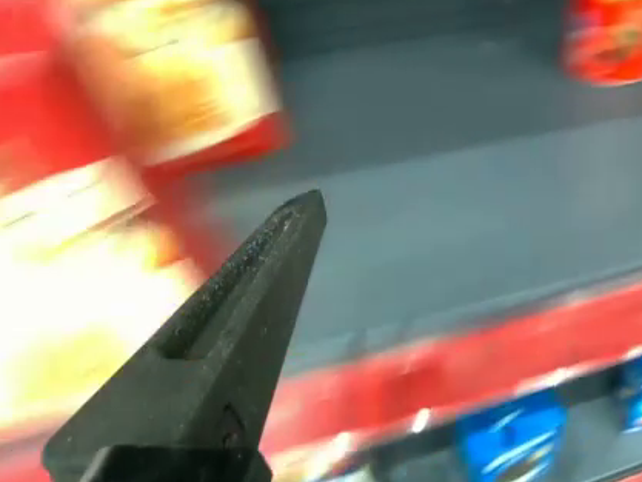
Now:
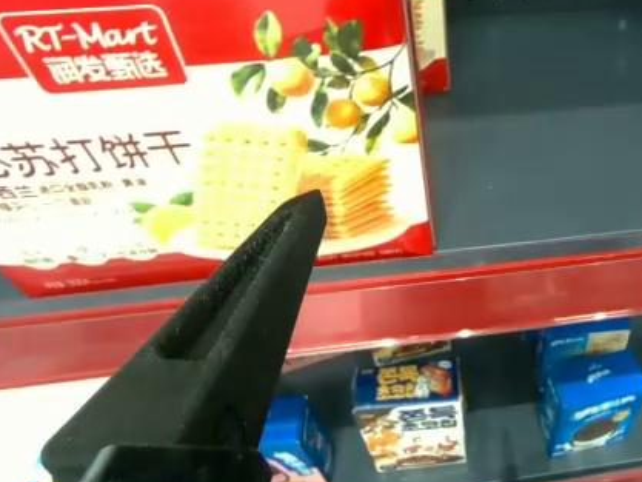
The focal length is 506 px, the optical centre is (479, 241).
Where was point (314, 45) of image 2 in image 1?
out of view
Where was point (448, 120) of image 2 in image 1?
[272, 189]
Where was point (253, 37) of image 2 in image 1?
out of view
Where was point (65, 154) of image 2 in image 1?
out of view
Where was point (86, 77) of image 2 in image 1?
out of view
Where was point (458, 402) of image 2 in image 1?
[353, 480]
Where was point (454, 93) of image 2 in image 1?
[283, 151]
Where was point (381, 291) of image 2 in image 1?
hidden
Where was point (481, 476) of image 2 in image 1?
out of view
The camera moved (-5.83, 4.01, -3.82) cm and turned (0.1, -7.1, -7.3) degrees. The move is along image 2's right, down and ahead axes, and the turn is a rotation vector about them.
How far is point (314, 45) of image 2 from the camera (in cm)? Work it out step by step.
Same point in image 1: out of view, so can't triangulate
Estimated depth ≈ 17.8 cm
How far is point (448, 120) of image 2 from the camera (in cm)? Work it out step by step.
Same point in image 1: (272, 189)
Lens distortion: small
Without the rotation = (272, 189) rotated by (-0.1, 7.1, 7.3) degrees = (350, 171)
Disparity in x = 350 - 448 = -98 px
Pixels from centre = 350 - 479 = -129 px
Depth = (focal length · move right - pixels from centre · move ahead) / disparity = (506 · (-5.83) - (-129) · (-3.82)) / (-98) = (-2949.98 - 492.78) / (-98) = -3442.76 / (-98) = 35.1 cm
